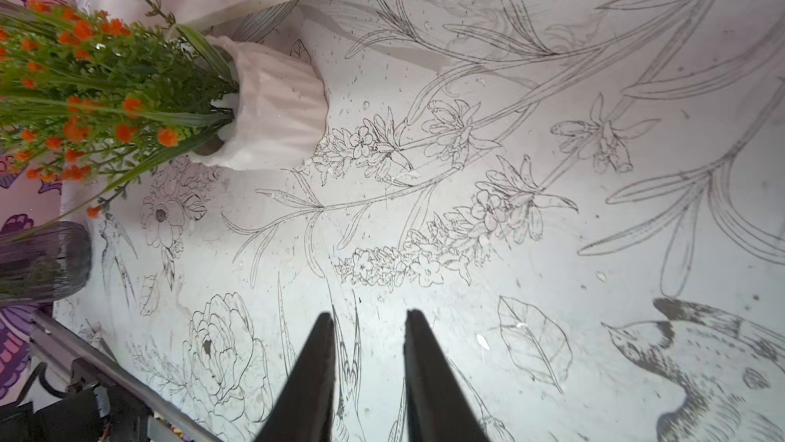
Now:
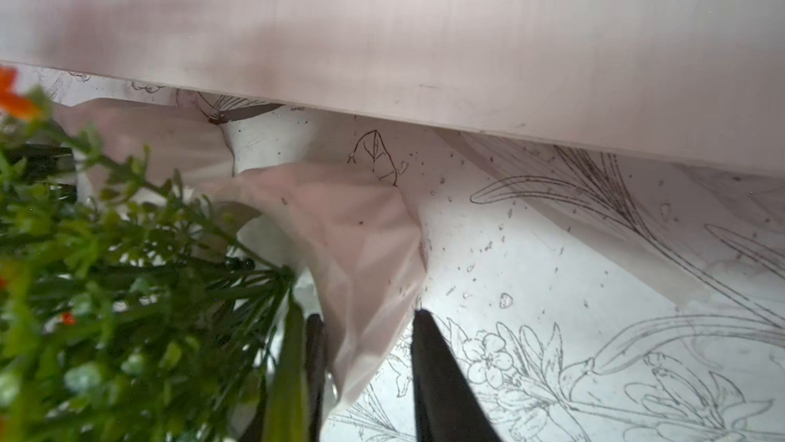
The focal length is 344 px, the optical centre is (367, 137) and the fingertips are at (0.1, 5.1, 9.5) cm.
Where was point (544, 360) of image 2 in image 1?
[386, 129]
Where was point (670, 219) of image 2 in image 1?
[429, 29]
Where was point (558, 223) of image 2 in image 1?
[384, 52]
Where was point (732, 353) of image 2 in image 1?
[462, 86]
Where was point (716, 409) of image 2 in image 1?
[459, 118]
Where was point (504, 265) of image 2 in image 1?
[363, 86]
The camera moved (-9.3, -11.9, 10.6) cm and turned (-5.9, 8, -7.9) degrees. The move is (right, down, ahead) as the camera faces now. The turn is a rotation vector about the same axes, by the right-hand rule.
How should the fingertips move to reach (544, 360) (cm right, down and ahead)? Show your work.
Match in image 1: (386, 129)
Lens distortion: small
With the camera's turn undone = (386, 129) rotated by (5.9, -8, 7.9) degrees = (341, 93)
Parallax in y = 93 - 360 = -267 px
Pixels from centre = 93 - 137 = -44 px
Depth = (focal length * move down - pixels from centre * move ahead) / parallax = (344 * (-11.9) - (-44) * 10.6) / (-267) = (-4093.6 - (-466.4)) / (-267) = -3627.2 / (-267) = 13.6 cm
Right of the camera ≈ 7.0 cm
Down from the camera ≈ 8.2 cm
Offset = (right, down, depth) - fingertips = (7.0, 8.2, 13.6) - (0.1, 5.1, 9.5) = (6.9, 3.1, 4.1) cm
Is that point where the fingertips would close? no
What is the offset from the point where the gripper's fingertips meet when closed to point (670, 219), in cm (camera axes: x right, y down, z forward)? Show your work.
Match in image 1: (429, 29)
Lens distortion: small
With the camera's turn undone = (429, 29) rotated by (5.9, -8, 7.9) degrees = (399, -2)
Parallax in x = 399 - 670 = -271 px
Pixels from centre = 399 - 367 = 32 px
Depth = (focal length * move right - pixels from centre * move ahead) / parallax = (344 * (-9.3) - 32 * 10.6) / (-271) = (-3199.2 - 339.2) / (-271) = -3538.4 / (-271) = 13.1 cm
Right of the camera ≈ 11.6 cm
Down from the camera ≈ 2.9 cm
Offset = (right, down, depth) - fingertips = (11.6, 2.9, 13.1) - (0.1, 5.1, 9.5) = (11.5, -2.2, 3.6) cm
Is that point where the fingertips would close? no
